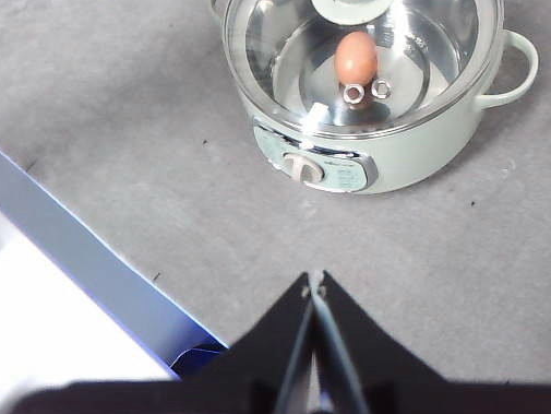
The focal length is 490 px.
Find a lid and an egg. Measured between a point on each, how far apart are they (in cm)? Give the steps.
Lid: pixel (312, 37), depth ≈ 53.9 cm
Egg: pixel (356, 51), depth ≈ 43.7 cm
Gap across the image ≈ 5.9 cm
Depth gap = 53.9 − 43.7 = 10.2 cm
Distance = √(gap across the image² + depth gap²) = √(5.9² + 10.2²) = 11.8 cm
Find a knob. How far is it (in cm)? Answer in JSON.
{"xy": [302, 169], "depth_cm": 42.8}
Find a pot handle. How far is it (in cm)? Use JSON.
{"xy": [516, 40], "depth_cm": 41.2}
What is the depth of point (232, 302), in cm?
48.9
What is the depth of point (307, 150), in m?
0.412
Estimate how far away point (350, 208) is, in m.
0.509
